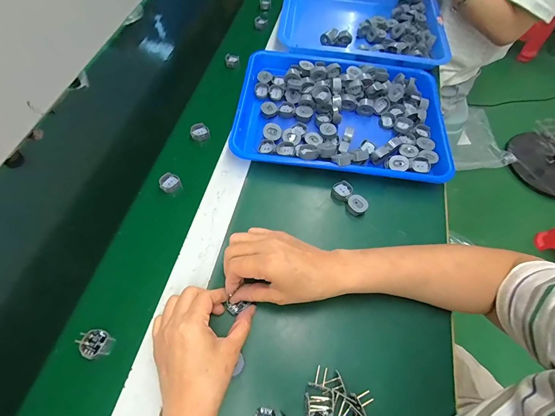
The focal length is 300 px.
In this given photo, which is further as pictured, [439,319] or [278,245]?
[439,319]

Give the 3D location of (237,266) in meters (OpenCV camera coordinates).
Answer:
(-0.042, 0.062, 0.318)

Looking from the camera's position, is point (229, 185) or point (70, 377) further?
point (229, 185)

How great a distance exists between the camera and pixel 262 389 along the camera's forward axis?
32.0 centimetres

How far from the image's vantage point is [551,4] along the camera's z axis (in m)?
0.554

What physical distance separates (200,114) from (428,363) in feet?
1.605

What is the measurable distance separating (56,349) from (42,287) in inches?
12.62

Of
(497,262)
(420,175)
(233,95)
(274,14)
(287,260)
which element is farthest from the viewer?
(274,14)

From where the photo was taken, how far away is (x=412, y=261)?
1.080ft

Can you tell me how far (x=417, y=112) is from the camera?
49.3 cm

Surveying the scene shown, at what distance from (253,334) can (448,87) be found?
0.810m

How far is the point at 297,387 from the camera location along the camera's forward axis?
322 millimetres

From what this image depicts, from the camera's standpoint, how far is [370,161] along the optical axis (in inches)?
17.94

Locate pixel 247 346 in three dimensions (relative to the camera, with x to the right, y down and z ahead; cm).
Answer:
(-3.3, 15.5, 33.6)

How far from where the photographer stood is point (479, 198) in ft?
4.651

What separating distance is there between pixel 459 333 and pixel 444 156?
31.5 centimetres

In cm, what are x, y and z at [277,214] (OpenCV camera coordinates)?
(0.0, 0.9, 43.9)

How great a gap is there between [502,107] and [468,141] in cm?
22.4

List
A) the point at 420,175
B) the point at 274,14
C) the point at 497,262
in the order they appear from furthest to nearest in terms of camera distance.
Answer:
the point at 274,14 > the point at 420,175 > the point at 497,262

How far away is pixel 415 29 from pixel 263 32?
0.313m

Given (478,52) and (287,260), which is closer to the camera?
(287,260)

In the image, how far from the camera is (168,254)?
0.434 metres

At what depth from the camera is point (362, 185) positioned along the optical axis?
17.11 inches
